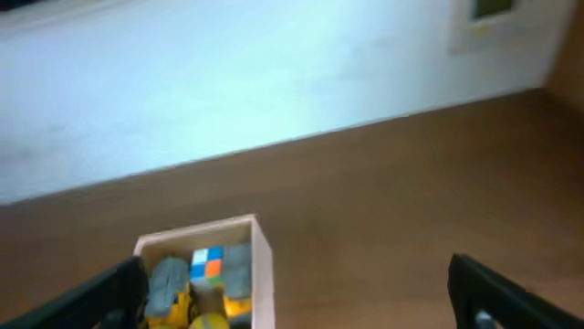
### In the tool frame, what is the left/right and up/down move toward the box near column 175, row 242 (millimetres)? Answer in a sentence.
It's 181 millimeters to the left and 235 millimeters down.

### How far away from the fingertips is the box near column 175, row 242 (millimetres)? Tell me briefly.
About 421 millimeters.

